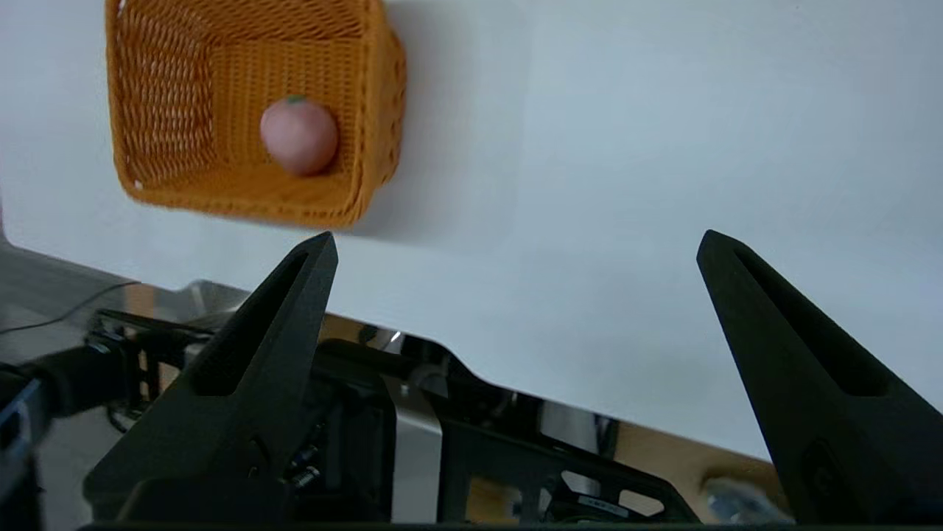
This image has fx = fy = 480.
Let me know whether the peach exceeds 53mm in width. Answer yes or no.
yes
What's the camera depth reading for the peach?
421mm
